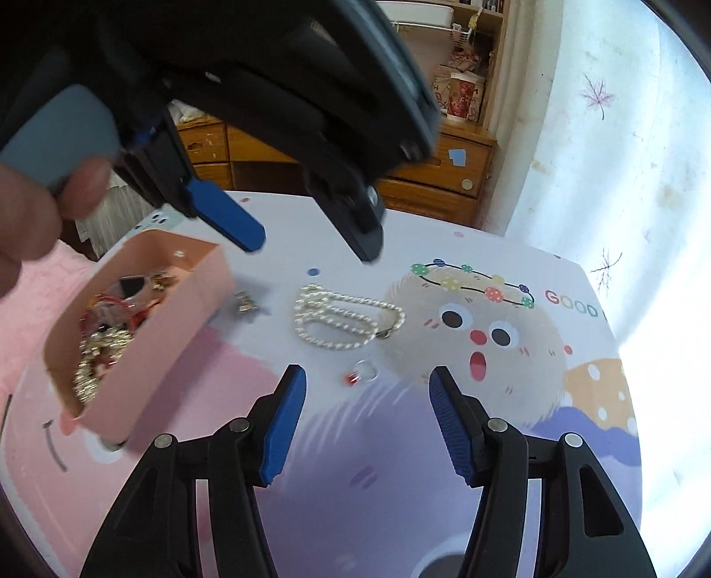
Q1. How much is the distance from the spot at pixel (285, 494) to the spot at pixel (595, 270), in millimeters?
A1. 417mm

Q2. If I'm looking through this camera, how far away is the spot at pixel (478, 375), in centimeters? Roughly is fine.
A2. 18cm

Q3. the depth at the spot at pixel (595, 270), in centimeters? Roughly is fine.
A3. 27cm

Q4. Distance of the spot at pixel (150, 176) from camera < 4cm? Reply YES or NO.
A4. NO

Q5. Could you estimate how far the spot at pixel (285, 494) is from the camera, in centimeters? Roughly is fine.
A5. 12cm

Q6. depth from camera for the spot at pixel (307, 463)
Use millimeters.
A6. 134mm

